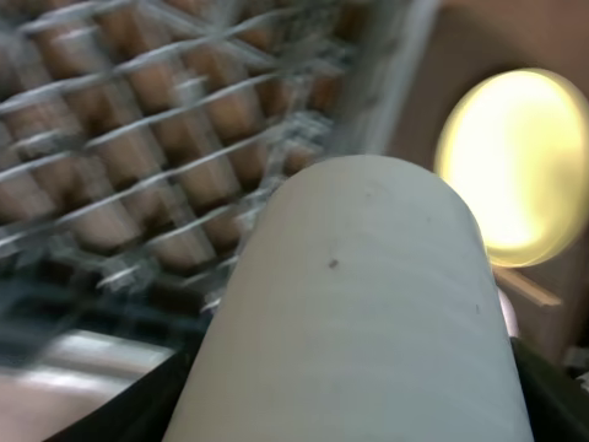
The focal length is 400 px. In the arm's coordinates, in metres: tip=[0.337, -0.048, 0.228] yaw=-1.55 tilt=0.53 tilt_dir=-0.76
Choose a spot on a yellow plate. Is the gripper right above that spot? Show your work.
Yellow plate: at (520, 155)
Spot straight below the gripper: (232, 239)
Offset right in the picture ~ 0.282 m
Offset up in the picture ~ 0.075 m
Picture right, in the arm's axes = (cos(yaw), sin(yaw)) = (cos(-1.55), sin(-1.55)) = (0.021, -1.000)
Picture up, in the arm's axes = (-sin(yaw), cos(yaw)) = (1.000, 0.021)
Move = offset right * picture right + offset up * picture up = 0.282 * (0.021, -1.000) + 0.075 * (1.000, 0.021) = (0.081, -0.280) m
Goal = tip + move = (0.337, -0.048) + (0.081, -0.280) = (0.418, -0.328) m
Distance to move = sqrt(0.081**2 + (-0.280)**2) = 0.291 m
Lined up (within 0.02 m)? 0.291 >= 0.02, so no
